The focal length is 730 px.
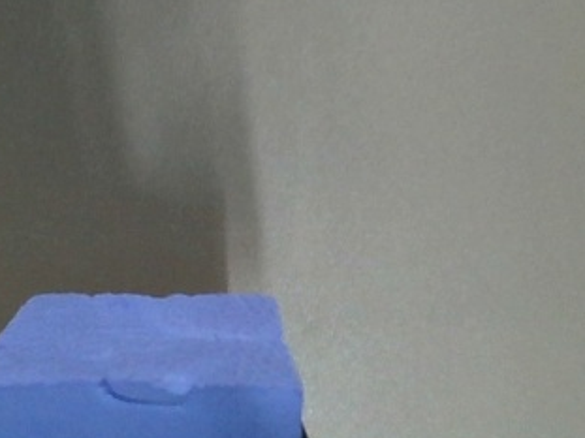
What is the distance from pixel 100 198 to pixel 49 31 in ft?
0.16

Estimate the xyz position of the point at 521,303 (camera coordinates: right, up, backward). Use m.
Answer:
(0.066, -0.024, -0.227)

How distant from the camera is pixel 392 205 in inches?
8.44

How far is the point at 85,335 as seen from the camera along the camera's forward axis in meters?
0.13

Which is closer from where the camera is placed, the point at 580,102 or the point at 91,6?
the point at 91,6

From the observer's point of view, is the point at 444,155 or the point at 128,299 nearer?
the point at 128,299

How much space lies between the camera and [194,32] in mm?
196

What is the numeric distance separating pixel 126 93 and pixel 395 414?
12.1 cm

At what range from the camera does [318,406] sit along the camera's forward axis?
217mm

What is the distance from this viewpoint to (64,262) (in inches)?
7.70

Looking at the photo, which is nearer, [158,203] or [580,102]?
[158,203]

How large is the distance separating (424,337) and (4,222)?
0.407ft

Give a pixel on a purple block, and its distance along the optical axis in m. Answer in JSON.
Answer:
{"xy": [128, 416], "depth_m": 0.115}

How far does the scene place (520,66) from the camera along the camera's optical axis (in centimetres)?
21.8

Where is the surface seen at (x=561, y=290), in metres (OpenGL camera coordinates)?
(0.078, -0.021, -0.229)

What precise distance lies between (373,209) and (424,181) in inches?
0.66

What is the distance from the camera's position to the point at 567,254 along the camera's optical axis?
0.748 ft

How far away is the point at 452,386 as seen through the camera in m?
0.23
